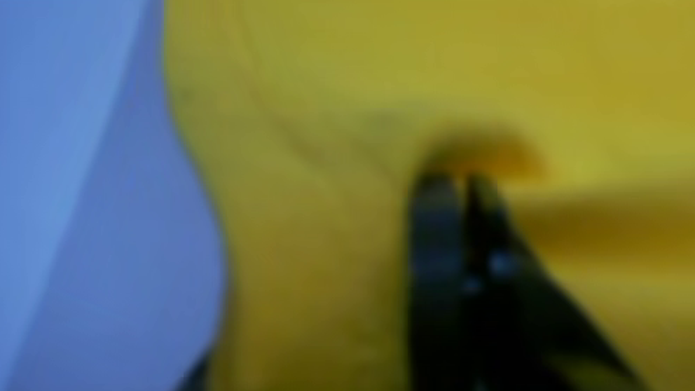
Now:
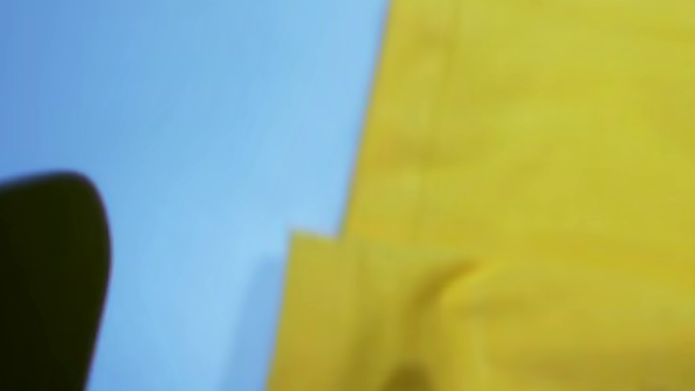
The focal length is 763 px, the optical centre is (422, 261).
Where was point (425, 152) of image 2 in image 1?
out of view
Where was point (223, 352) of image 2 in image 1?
out of view
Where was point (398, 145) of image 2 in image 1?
out of view
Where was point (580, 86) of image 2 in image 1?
out of view
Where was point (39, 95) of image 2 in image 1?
out of view
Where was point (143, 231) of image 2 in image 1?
out of view
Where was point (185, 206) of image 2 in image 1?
out of view
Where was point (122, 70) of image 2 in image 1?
out of view
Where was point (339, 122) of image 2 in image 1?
out of view
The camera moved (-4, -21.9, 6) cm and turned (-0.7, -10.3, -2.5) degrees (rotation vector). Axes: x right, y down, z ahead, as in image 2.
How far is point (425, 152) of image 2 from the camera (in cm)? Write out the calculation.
Same point in image 1: out of view, so can't triangulate
Depth by eye ≈ 23.8 cm
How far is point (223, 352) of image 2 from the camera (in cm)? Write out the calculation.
Same point in image 1: out of view, so can't triangulate
Depth by eye ≈ 21.8 cm
